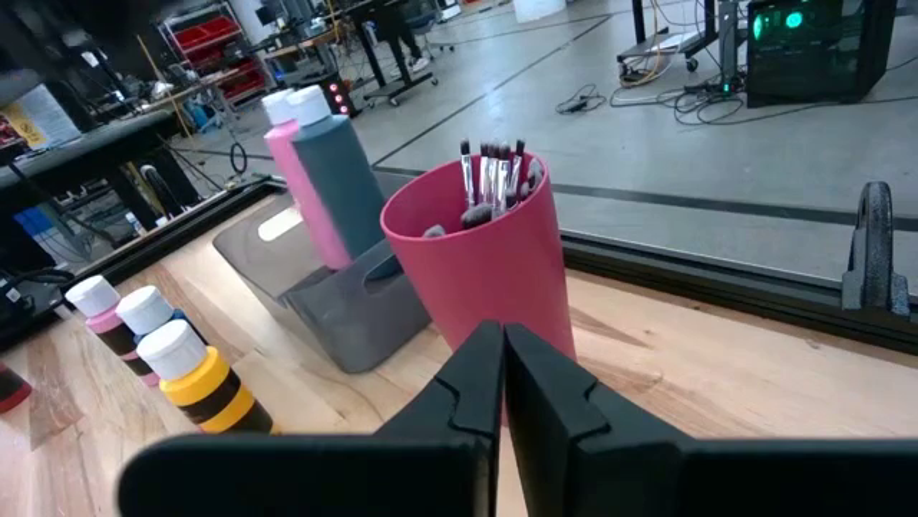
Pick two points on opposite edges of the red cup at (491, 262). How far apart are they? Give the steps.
True span ≈ 6.8 cm
Edge pixels: (406, 273), (561, 254)
Span in pixels = √((561 − 406)² + (273 − 254)²) = 156 px
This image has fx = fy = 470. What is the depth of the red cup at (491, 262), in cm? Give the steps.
Distance = focal length × true span ÷ span in pixels = 470 × 6.8 ÷ 156 = 20.5 cm
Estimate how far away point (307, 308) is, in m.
0.288
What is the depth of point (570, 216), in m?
2.016
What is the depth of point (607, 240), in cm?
33.6
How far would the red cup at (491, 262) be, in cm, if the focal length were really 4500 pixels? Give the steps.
Distance = focal length × true span ÷ span in pixels = 4500 × 6.8 ÷ 156 = 196.2 cm
